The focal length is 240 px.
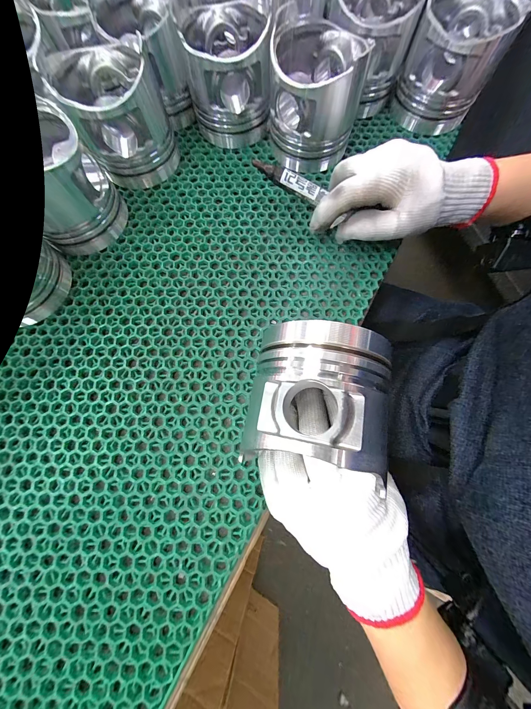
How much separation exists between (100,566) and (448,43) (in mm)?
542

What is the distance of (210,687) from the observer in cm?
40.6

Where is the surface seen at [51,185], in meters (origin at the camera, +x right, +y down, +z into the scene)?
(-0.184, -0.146, 0.210)

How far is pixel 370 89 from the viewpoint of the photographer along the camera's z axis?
27.2 cm

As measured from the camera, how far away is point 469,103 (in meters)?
0.266

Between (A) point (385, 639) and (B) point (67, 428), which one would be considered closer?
(A) point (385, 639)

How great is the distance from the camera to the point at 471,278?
0.732m

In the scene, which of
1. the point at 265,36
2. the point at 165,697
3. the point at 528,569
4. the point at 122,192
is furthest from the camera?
the point at 122,192

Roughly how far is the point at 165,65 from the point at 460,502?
48.2cm

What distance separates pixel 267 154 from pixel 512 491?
37.2 centimetres

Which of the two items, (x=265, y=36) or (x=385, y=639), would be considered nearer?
(x=385, y=639)

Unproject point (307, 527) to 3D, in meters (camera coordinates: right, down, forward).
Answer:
(0.030, 0.122, 0.172)

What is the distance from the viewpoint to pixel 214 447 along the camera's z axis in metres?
0.210

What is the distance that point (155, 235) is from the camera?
0.259m

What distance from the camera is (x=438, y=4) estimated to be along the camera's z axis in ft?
0.802

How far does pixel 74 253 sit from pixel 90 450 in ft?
0.645

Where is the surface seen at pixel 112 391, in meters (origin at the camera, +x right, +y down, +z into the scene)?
(-0.137, 0.034, 0.218)

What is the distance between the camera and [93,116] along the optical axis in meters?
0.211

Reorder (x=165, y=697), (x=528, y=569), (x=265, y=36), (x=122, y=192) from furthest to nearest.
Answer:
1. (x=122, y=192)
2. (x=265, y=36)
3. (x=165, y=697)
4. (x=528, y=569)

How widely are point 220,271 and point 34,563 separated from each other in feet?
0.933

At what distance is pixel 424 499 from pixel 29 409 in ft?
1.295

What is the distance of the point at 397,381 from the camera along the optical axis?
30.7 centimetres
